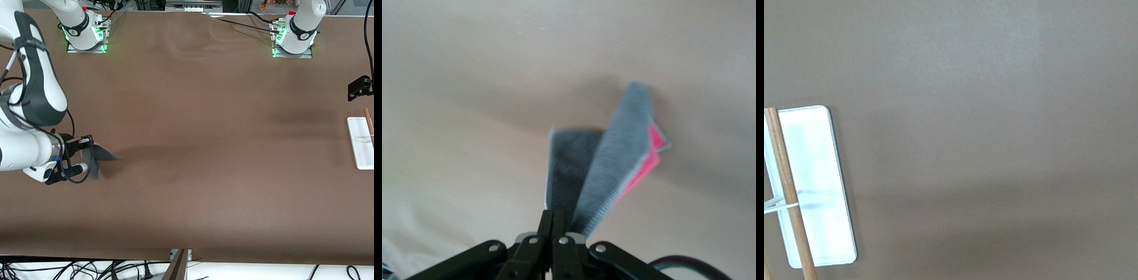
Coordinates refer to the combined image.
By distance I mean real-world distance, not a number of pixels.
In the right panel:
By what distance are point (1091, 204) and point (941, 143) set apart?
238mm

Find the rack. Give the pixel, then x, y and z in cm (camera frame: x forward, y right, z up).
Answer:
(822, 186), at (57.3, -18.9, -6.9)

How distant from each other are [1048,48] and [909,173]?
0.265 meters

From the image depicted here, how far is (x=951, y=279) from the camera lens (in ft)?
1.870

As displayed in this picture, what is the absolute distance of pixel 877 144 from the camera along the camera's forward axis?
0.562m

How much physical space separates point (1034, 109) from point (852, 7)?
287 mm

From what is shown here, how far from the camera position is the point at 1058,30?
519 mm

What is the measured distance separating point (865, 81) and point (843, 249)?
25.4cm

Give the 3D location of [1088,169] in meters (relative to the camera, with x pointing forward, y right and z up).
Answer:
(0.532, 0.199, -0.042)

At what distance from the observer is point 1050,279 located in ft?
1.815

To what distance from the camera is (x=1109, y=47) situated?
20.24 inches

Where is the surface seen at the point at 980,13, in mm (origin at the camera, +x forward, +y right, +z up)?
(529, 41, 169)

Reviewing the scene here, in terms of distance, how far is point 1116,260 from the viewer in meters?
0.540

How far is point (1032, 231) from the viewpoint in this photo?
0.549m

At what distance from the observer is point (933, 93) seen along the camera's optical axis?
546mm

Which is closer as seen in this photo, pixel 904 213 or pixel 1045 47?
pixel 1045 47

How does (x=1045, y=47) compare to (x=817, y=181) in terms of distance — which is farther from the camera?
(x=817, y=181)
